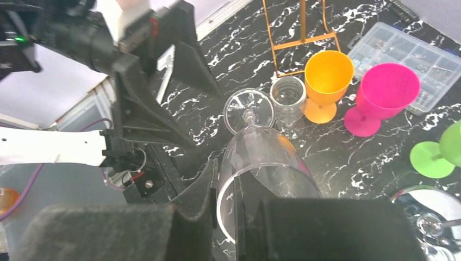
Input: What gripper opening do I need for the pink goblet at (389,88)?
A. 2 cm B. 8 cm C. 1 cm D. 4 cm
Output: B
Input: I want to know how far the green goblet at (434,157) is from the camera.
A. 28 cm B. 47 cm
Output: B
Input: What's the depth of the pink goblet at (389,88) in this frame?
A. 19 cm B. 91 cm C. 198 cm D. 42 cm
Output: D
